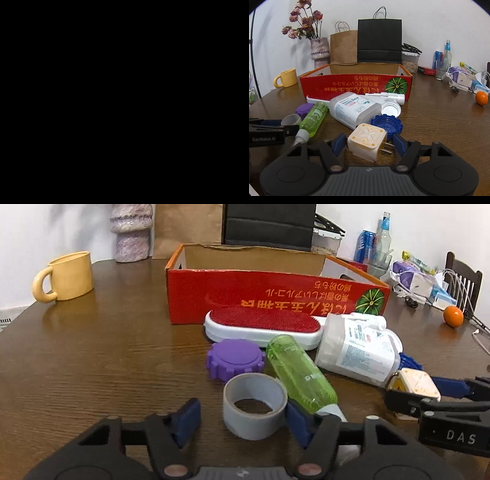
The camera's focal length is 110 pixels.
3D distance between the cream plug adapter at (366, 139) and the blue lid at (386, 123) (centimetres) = 6.2
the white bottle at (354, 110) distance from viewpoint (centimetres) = 18.4
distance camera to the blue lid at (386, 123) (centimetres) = 19.1
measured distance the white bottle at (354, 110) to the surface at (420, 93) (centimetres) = 26.2
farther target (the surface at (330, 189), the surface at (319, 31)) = surface at (319, 31)
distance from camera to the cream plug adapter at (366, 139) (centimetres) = 14.0
